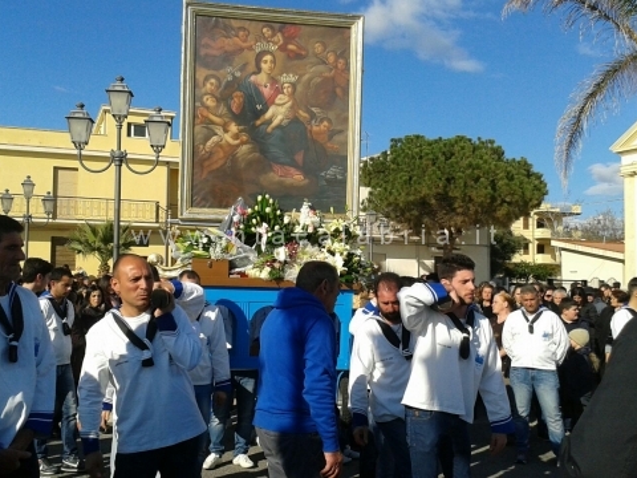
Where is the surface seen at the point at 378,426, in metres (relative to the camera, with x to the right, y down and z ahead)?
(0.42, 1.31, 5.09)

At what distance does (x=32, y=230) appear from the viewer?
31.2 metres

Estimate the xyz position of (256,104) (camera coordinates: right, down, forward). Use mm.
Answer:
(-1028, -2244, 12156)

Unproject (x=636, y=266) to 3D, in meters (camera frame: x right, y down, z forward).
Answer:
(14.33, 1.23, 32.77)

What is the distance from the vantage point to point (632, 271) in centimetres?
3277

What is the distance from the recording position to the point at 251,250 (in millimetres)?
7388

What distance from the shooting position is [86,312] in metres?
8.73

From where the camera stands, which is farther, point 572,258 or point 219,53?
point 572,258

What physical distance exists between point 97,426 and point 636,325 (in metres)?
2.89

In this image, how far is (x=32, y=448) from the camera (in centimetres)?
359

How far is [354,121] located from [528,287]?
554 cm

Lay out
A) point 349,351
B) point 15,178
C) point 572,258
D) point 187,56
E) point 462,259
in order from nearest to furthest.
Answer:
point 462,259
point 349,351
point 187,56
point 15,178
point 572,258

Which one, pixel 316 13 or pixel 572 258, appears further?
pixel 572 258

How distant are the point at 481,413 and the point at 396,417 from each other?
73.7 inches

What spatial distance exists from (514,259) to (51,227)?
35.5m

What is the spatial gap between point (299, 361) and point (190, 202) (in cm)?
820

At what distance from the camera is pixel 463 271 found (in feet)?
14.8

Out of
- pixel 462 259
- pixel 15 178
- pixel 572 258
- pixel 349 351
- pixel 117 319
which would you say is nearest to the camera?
pixel 117 319

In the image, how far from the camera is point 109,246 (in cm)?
2491

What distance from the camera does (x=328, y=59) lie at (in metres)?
12.3

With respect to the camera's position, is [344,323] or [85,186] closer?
[344,323]

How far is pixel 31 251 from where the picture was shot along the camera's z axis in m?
31.6

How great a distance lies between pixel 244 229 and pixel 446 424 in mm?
3821
